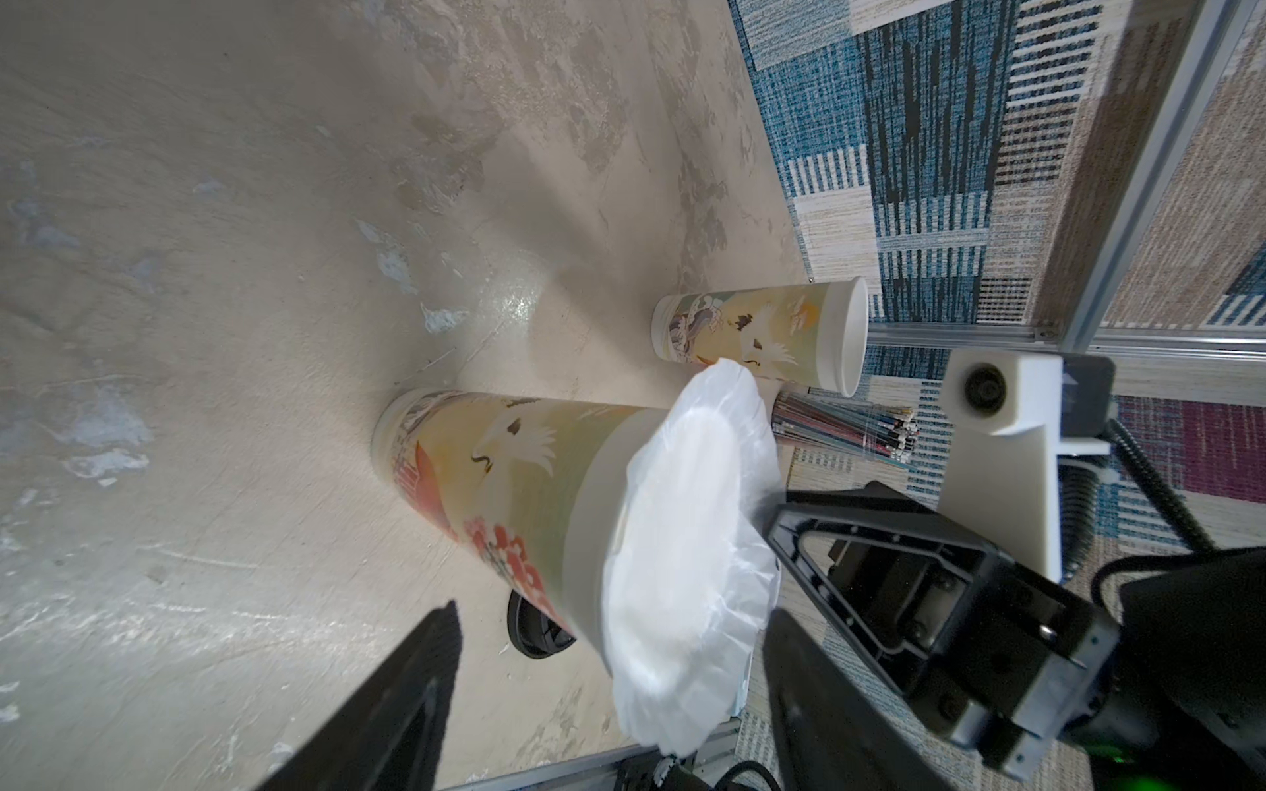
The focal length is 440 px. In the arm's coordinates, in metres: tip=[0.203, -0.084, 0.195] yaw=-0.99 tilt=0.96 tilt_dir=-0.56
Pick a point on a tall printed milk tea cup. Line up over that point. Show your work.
Tall printed milk tea cup: pixel (521, 473)
Where the gripper would land: (300, 471)
Offset right in the picture ≈ 0.022 m
Offset up in the picture ≈ 0.018 m
Picture right, in the arm's axes = (cos(yaw), sin(yaw)) = (cos(-0.99), sin(-0.99)) = (0.549, -0.836)
Picture up, in the arm's axes = (-sin(yaw), cos(yaw)) = (0.836, 0.549)
Move = offset right × picture right + offset up × picture up = 0.022 × (0.549, -0.836) + 0.018 × (0.836, 0.549) = (0.027, -0.009) m
New position = tip + move = (0.203, -0.084) + (0.027, -0.009) = (0.230, -0.093) m
Distance to move = √(0.027² + (-0.009)²) = 0.028 m
Lined up before moving (within 0.02 m)? 0.028 ≥ 0.02, so no
